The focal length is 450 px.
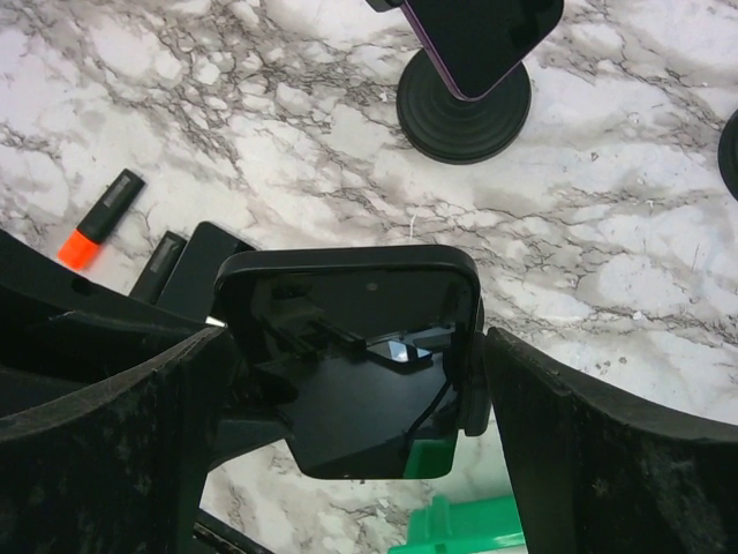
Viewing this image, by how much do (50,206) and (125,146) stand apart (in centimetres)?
9.8

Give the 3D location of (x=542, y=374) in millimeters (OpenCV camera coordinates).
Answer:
(38, 21, 99)

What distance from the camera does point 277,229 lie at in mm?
405

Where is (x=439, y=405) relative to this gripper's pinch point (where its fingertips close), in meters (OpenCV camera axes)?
(0.030, 0.025, 0.012)

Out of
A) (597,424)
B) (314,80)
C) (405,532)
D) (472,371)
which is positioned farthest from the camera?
(314,80)

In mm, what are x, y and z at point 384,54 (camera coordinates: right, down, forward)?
(11, -202, 404)

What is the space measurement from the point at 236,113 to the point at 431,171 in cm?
19.1

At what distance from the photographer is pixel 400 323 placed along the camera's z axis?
132 mm

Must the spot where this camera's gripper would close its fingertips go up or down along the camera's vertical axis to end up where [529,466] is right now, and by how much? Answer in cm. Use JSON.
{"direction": "down", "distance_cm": 2.5}

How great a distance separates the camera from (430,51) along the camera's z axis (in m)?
0.200

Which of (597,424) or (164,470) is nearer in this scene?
(597,424)

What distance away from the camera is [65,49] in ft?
1.491

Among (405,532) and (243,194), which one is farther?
(243,194)

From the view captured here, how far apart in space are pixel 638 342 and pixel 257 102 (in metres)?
0.387

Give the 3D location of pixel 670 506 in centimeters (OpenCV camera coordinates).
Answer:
(3.8, 2.9, 5.7)

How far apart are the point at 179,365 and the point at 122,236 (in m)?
0.377

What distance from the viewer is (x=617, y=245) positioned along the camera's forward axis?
1.186 ft

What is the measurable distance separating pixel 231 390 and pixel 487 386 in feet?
0.282

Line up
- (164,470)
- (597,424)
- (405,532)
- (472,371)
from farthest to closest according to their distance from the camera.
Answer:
1. (405,532)
2. (472,371)
3. (164,470)
4. (597,424)

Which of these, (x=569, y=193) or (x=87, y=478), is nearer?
(x=87, y=478)

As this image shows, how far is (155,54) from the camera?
43.9cm

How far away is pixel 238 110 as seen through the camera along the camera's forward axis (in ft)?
1.379

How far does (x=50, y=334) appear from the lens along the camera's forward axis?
0.157 meters

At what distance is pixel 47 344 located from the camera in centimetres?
16.1

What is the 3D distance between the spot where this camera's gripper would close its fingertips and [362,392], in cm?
2.0

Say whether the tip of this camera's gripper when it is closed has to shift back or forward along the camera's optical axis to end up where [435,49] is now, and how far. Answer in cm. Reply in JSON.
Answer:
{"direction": "forward", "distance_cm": 5.0}

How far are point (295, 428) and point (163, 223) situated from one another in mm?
323
